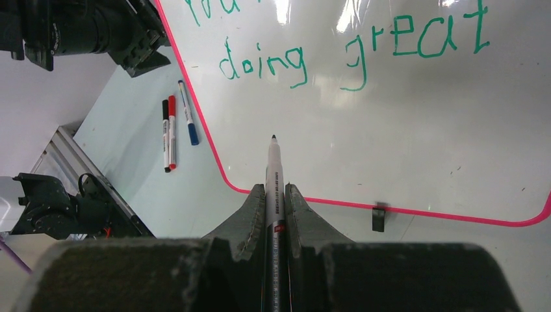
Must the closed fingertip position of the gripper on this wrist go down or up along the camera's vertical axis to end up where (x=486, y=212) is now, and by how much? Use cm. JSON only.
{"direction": "down", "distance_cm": 3.6}

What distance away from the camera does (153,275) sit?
1.24 inches

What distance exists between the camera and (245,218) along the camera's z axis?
9.7cm

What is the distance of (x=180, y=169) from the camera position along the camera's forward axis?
478mm

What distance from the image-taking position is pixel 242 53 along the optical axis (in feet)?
0.886

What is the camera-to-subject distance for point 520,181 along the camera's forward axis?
0.238 meters

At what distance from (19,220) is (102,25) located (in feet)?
0.960

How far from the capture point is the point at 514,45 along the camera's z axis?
0.188 m

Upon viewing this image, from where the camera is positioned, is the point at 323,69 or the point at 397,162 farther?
the point at 397,162

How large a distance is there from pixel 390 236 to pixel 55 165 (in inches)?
28.37

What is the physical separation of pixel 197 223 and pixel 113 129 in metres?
0.308

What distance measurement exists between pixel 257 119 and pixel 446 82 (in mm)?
180

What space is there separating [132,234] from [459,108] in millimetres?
502

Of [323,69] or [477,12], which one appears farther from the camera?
[323,69]

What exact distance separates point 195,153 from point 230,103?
0.632 ft

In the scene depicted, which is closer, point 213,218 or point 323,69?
point 323,69

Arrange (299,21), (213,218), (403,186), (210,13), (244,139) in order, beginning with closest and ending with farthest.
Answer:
1. (299,21)
2. (210,13)
3. (403,186)
4. (244,139)
5. (213,218)

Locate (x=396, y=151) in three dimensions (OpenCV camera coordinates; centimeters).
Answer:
(11.3, -0.6, 26.5)

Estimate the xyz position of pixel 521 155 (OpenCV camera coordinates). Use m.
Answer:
(0.199, -0.002, 0.226)

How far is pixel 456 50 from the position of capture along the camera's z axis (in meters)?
0.202

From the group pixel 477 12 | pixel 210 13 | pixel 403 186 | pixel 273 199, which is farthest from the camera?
pixel 403 186

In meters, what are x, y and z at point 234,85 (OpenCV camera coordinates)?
(-0.046, -0.076, 0.295)

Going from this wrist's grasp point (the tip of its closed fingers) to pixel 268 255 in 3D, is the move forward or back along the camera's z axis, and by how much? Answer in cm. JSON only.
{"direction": "back", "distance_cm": 4.7}

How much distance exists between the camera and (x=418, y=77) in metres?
0.222

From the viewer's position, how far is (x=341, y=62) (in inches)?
9.37

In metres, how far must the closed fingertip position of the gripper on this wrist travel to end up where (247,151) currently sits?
0.196

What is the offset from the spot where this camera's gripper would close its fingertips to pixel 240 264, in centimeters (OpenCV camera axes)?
(-0.6, 0.2, -10.0)
